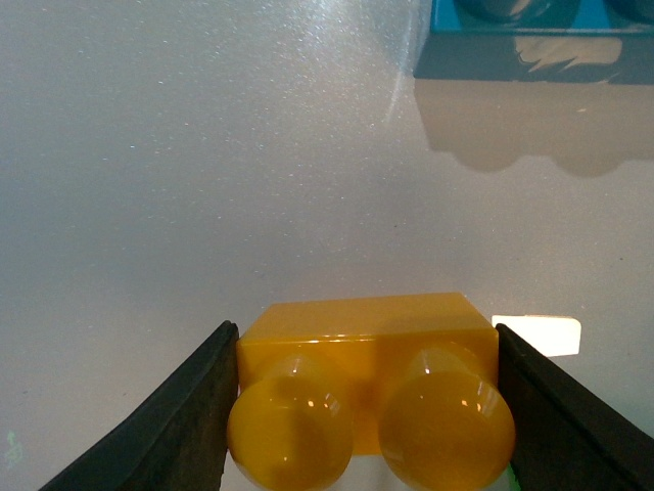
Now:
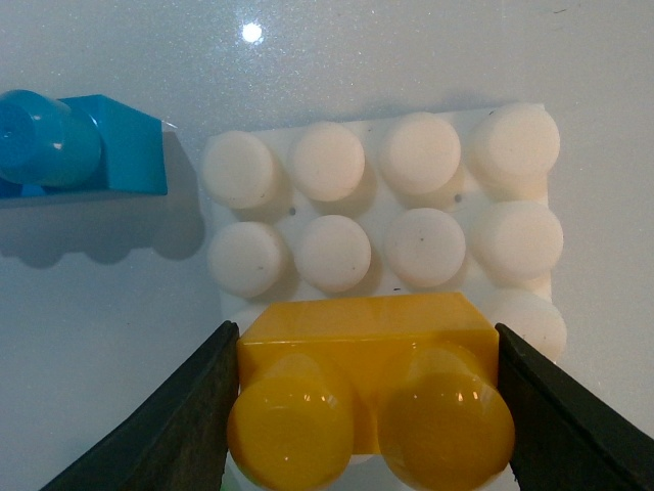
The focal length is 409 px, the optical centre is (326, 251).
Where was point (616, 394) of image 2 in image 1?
out of view
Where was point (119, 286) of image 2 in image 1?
[606, 207]
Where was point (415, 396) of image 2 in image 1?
moved
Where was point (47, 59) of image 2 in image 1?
out of view
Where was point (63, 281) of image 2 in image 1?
[525, 191]
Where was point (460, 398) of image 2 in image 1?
moved
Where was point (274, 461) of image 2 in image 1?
moved
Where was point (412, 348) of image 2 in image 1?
moved
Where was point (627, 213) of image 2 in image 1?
out of view
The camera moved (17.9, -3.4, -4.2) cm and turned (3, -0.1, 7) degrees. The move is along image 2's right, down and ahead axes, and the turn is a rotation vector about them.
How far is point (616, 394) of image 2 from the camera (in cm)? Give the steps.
Same point in image 1: out of view, so can't triangulate
Depth: about 15.8 cm
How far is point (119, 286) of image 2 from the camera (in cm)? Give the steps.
Same point in image 1: (606, 207)
Lens distortion: small
Without the rotation = (606, 207) rotated by (-3, 0.1, -7) degrees = (599, 195)
Disparity in x = 599 - 119 = 480 px
Pixels from centre = 599 - 326 = 273 px
Depth = (focal length * move right - pixels from centre * move ahead) / disparity = (409 * 17.9 - 273 * (-4.2)) / 480 = (7321.1 - (-1146.6)) / 480 = 8467.7 / 480 = 17.6 cm
